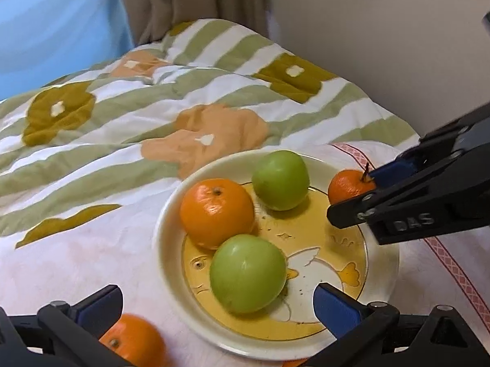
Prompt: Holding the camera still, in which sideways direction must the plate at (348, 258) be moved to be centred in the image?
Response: left

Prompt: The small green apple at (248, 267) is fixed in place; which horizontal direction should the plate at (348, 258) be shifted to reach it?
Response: left

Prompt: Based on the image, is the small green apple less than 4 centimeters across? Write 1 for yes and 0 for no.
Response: 0

